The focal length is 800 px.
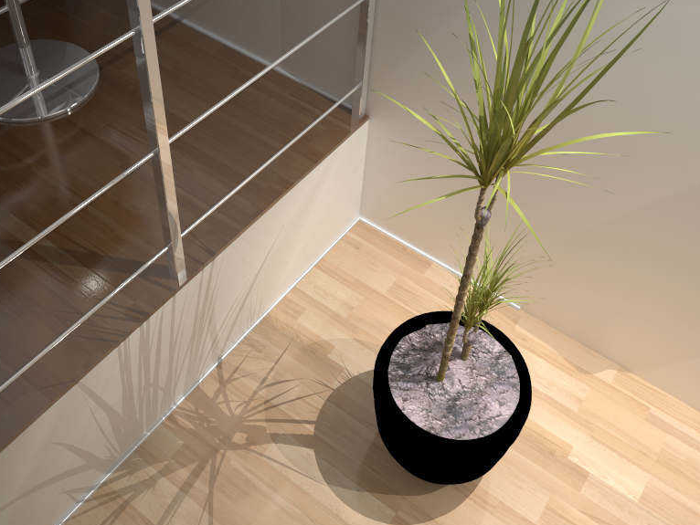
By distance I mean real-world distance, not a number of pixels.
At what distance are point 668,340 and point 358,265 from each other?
931 millimetres

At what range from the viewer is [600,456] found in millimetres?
2223

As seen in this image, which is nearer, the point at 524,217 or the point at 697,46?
the point at 524,217

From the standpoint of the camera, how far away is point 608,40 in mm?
1725

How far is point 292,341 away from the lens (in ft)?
7.82

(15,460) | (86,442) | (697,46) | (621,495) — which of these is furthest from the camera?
(621,495)

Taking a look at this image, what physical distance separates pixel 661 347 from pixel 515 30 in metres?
0.99

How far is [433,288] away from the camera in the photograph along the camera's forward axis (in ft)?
8.31

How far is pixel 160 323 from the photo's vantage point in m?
1.94

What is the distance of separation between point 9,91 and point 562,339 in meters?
1.79

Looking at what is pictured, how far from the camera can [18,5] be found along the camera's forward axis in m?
2.15

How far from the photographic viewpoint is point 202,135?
2253 mm

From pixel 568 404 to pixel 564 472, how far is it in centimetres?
20

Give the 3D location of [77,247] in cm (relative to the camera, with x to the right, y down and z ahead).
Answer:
(-67, -4, 198)

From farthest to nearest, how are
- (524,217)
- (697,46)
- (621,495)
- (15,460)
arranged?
(621,495) > (15,460) > (697,46) > (524,217)

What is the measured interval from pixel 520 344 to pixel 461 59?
895mm

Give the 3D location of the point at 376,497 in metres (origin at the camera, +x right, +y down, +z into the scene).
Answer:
(0.07, 0.59, 2.12)

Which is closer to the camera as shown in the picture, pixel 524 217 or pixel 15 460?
pixel 524 217

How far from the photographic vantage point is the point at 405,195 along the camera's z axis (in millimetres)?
2487

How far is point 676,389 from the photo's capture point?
91.4 inches

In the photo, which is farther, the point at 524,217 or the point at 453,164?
the point at 453,164

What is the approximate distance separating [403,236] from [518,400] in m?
0.83

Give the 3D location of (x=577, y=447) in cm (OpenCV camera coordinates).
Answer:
(61, 49, 223)
